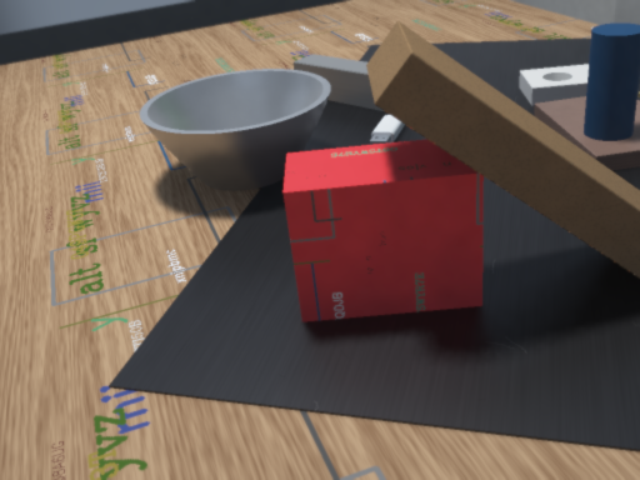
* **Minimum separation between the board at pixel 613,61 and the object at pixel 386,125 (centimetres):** 9
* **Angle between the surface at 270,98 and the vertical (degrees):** 30
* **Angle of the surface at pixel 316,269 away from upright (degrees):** 0
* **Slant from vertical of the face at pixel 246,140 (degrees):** 27
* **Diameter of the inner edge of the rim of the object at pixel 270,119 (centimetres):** 12
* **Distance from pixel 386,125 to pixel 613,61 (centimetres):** 16
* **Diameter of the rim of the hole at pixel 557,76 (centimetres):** 2
